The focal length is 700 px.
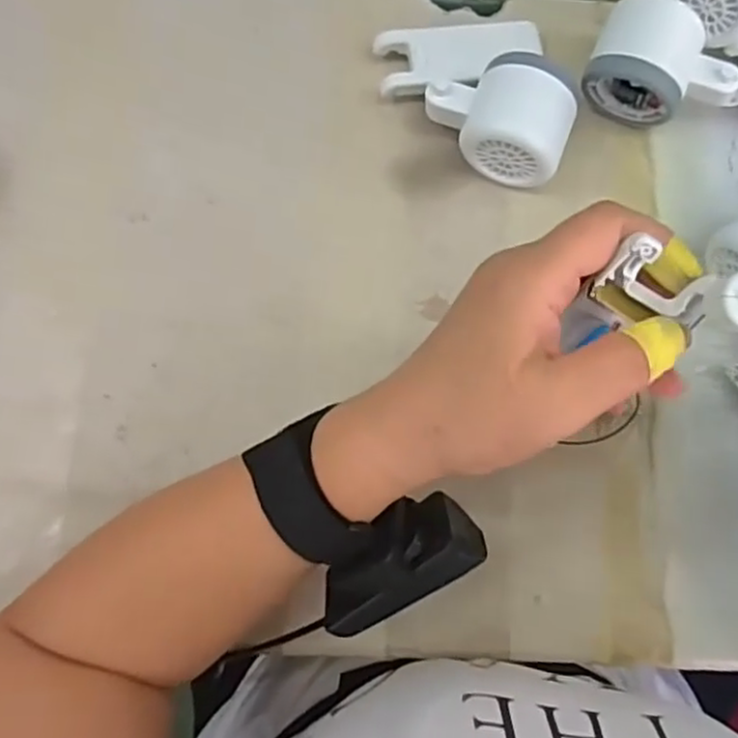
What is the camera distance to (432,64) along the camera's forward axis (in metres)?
0.413

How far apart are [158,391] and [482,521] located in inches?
7.68

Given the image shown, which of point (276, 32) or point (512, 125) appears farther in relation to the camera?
point (276, 32)

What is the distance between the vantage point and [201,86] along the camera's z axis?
17.17 inches

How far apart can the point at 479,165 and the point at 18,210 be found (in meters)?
0.267

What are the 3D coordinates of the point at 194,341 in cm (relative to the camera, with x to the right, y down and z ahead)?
(-9.7, -1.6, 41.1)

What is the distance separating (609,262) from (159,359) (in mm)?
267

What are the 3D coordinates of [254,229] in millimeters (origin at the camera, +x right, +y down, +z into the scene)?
(-67, -83, 426)

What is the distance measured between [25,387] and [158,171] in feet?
0.471

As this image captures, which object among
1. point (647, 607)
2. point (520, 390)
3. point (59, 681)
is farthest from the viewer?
point (647, 607)

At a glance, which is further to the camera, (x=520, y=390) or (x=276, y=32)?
(x=276, y=32)

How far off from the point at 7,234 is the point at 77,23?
5.20 inches

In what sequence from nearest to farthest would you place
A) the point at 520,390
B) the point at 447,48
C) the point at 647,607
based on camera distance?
1. the point at 520,390
2. the point at 647,607
3. the point at 447,48

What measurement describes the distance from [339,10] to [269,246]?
156 millimetres

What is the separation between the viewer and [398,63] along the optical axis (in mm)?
431

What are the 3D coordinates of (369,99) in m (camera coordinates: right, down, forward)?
(0.001, -0.166, 0.433)

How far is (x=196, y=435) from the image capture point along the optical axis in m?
0.401

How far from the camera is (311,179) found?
431 mm

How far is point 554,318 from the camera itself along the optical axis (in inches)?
9.05

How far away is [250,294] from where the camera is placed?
418mm

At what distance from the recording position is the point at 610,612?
37.7 cm

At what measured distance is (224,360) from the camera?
41.0 cm

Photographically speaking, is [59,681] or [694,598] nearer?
[59,681]
